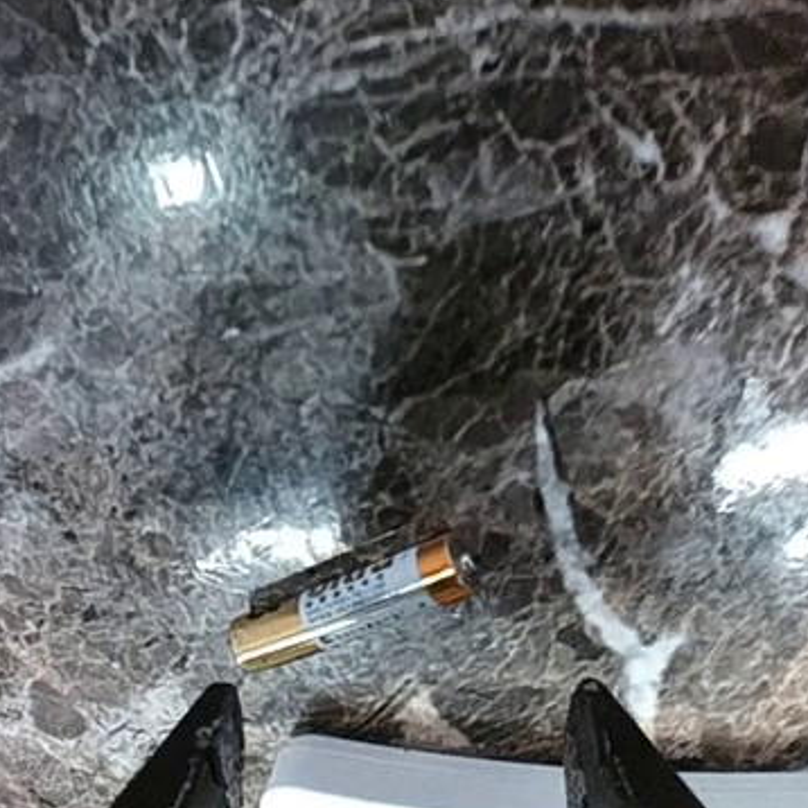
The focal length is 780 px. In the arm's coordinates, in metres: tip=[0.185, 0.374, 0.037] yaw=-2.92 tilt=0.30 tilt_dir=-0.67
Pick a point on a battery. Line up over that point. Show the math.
Battery: pixel (425, 578)
Spot straight below the gripper: (435, 614)
Error right in the image: about -0.001 m
Error up in the image: about 0.011 m
Image right, in the arm's axes = (cos(yaw), sin(yaw)) = (cos(-2.92), sin(-2.92)) = (-0.976, -0.220)
Image up, in the arm's axes = (-sin(yaw), cos(yaw)) = (0.220, -0.976)
Move = error right * image right + error up * image up = -0.001 * (-0.976, -0.220) + 0.011 * (0.220, -0.976) = (0.003, -0.011) m
New position = tip + move = (0.185, 0.374) + (0.003, -0.011) = (0.188, 0.363) m
Distance to move = sqrt(0.003^2 + (-0.011)^2) = 0.011 m
Lined up before the move (within 0.02 m)? 0.011 < 0.02, so yes
